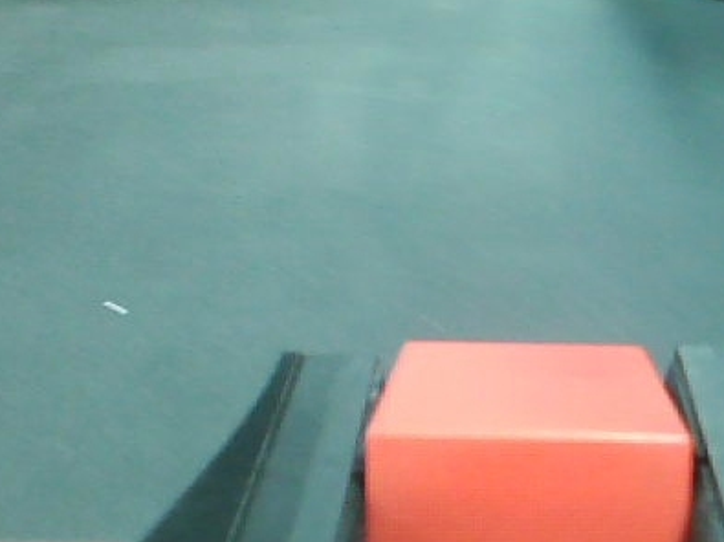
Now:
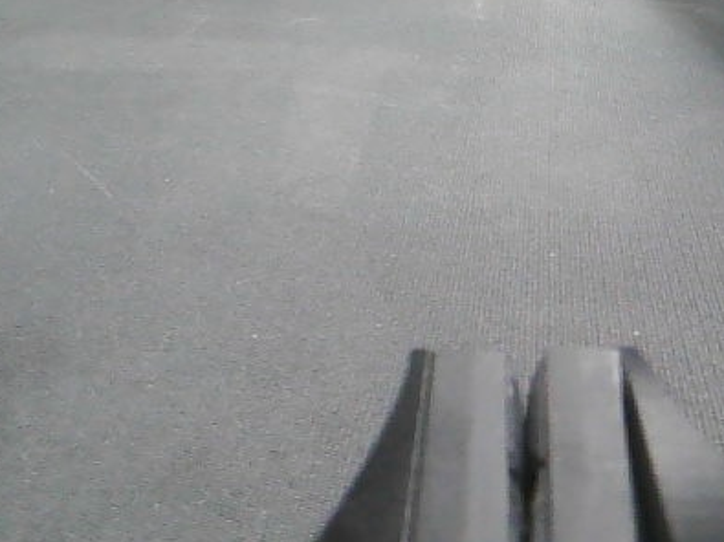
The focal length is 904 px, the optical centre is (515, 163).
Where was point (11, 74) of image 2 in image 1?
[99, 90]
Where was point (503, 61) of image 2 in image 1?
[470, 50]
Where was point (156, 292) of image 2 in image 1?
[240, 256]
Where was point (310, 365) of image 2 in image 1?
[345, 299]
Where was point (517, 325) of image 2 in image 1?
[475, 265]
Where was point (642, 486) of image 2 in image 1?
on the gripper
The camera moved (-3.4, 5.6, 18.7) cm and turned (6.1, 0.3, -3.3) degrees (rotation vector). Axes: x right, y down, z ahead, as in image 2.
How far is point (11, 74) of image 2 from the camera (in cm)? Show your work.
Match in image 1: (99, 90)
Lens distortion: small
Corrected for the turn = (99, 90) rotated by (-6.1, -0.3, 3.3) degrees = (97, 162)
Shift in y = 162 - 74 = 88 px
Pixels from centre = 162 - 163 = -1 px
Depth = (focal length · move down - pixels from centre · move ahead) / shift = (904 · 5.6 - (-1) · 18.7) / 88 = (5062.4 - (-18.7)) / 88 = 5081.1 / 88 = 57.7 cm
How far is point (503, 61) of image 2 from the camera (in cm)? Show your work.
Match in image 1: (470, 50)
Lens distortion: small
Corrected for the turn = (470, 50) rotated by (-6.1, -0.3, 3.3) degrees = (469, 144)
Shift in y = 144 - 61 = 83 px
Pixels from centre = 144 - 163 = -19 px
Depth = (focal length · move down - pixels from centre · move ahead) / shift = (904 · 5.6 - (-19) · 18.7) / 83 = (5062.4 - (-355.3)) / 83 = 5417.7 / 83 = 65.3 cm
